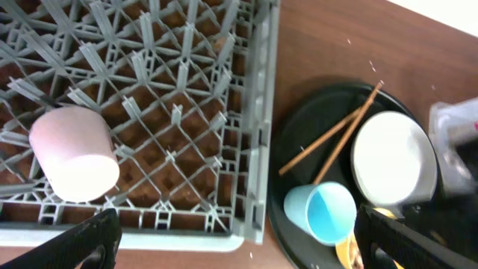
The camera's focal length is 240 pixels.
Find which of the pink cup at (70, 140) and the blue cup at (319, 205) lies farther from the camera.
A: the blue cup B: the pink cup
A
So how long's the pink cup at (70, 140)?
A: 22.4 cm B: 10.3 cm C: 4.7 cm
B
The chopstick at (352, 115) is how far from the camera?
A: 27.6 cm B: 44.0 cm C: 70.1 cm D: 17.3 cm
B
